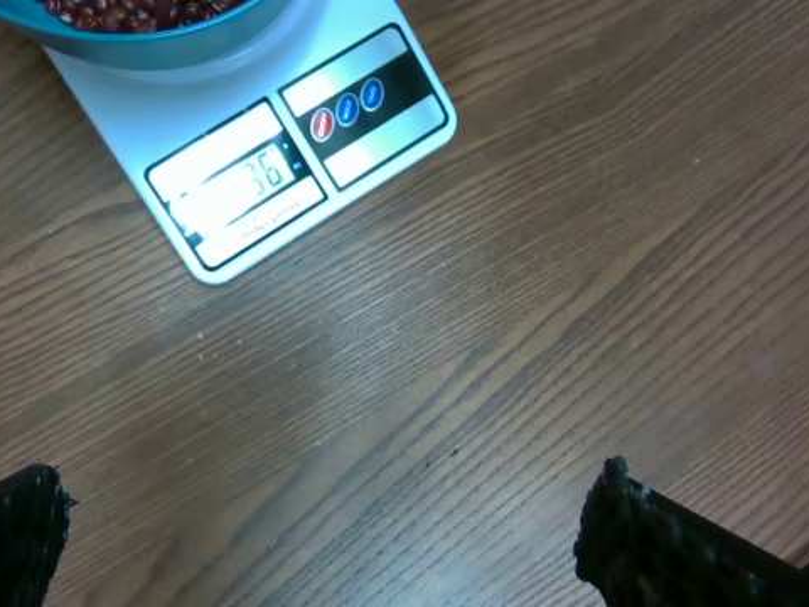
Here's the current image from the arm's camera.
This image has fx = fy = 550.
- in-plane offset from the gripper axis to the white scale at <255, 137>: left 3.6 cm and up 3.0 cm
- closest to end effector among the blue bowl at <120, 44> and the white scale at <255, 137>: the blue bowl
